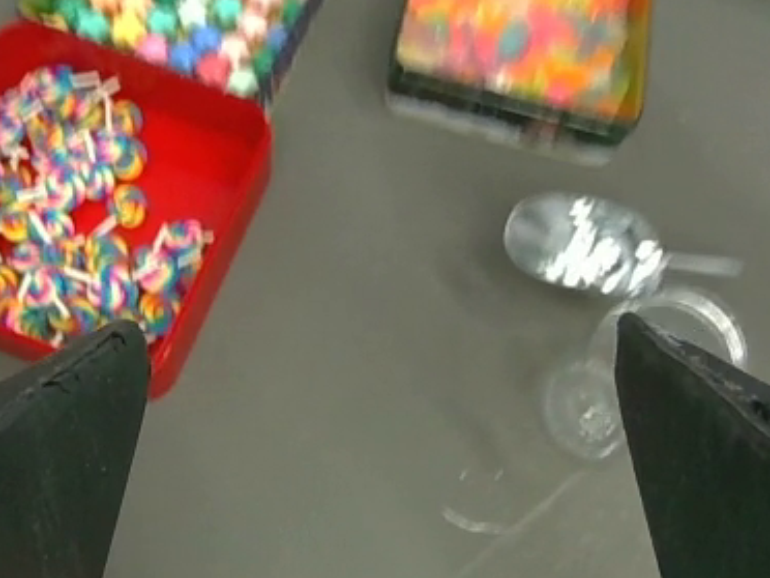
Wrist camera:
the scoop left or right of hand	Right.
